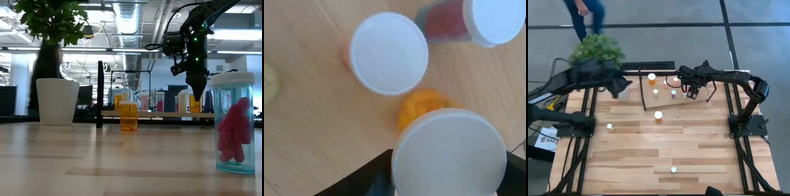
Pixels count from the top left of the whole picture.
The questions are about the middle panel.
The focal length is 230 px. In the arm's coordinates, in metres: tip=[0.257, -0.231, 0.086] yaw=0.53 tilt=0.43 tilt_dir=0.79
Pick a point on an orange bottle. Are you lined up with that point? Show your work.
Orange bottle: at (446, 164)
Where the gripper would land: (445, 158)
Offset right in the picture ~ -0.011 m
Offset up in the picture ~ 0.007 m (measured in the arm's xy plane; from this camera angle, the point appears below the landing spot)
Picture right, in the arm's axes = (cos(yaw), sin(yaw)) = (cos(0.53), sin(0.53)) = (0.863, 0.506)
Picture up, in the arm's axes = (-sin(yaw), cos(yaw)) = (-0.506, 0.863)
Move = offset right * picture right + offset up * picture up = -0.011 * (0.863, 0.506) + 0.007 * (-0.506, 0.863) = (-0.013, 0.000) m
New position = tip + move = (0.257, -0.231) + (-0.013, 0.000) = (0.244, -0.231) m
Distance to move = sqrt((-0.013)**2 + 0.000**2) = 0.013 m
Lined up (within 0.02 m)? 0.013 < 0.02, so yes
